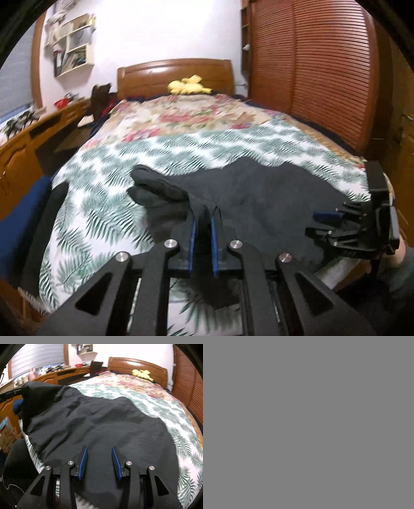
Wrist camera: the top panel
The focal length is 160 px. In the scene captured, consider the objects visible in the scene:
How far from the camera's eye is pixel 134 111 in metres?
1.298

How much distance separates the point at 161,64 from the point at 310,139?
1830mm

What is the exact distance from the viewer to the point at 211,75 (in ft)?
5.738

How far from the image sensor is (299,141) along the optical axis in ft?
2.071

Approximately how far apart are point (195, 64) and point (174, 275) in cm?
211.9

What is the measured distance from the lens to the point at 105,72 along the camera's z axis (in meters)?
1.423

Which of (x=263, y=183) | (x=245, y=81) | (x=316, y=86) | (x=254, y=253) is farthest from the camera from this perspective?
(x=245, y=81)

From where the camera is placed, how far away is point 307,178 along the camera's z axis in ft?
1.168

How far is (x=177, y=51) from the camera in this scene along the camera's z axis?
1.557 meters

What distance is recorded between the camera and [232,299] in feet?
0.479

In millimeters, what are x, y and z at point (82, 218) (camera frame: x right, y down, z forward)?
(-296, 112, 286)

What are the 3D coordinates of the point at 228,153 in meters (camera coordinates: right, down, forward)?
(0.084, -0.070, 0.585)

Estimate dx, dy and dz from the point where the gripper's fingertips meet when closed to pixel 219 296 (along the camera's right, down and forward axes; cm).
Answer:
(1.7, 11.8, 1.9)

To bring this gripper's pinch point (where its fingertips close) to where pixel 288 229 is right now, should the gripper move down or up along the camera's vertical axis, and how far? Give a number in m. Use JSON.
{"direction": "down", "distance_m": 0.063}

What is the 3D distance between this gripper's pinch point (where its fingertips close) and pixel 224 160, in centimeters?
41.6

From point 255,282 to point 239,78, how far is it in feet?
7.792

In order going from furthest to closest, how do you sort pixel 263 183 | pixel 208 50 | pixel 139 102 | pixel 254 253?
pixel 208 50
pixel 139 102
pixel 263 183
pixel 254 253

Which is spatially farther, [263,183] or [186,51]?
[186,51]

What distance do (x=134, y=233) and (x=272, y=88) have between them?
1.570m

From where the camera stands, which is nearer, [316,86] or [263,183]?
[263,183]

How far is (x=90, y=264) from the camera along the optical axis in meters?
0.196

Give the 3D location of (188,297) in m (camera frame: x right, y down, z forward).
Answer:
(-0.025, 0.182, 0.176)

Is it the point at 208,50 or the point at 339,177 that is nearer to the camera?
the point at 339,177

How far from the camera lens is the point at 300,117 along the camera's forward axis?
39.98 inches

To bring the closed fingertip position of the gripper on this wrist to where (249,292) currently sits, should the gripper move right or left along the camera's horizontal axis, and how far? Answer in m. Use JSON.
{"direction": "right", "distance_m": 0.018}

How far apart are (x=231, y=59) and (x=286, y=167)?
204.6 centimetres

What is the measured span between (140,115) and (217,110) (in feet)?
2.068
